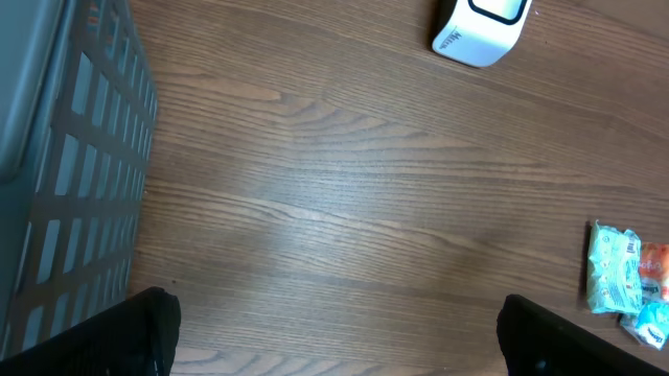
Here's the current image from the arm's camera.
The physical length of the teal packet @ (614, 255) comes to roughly 112 mm.
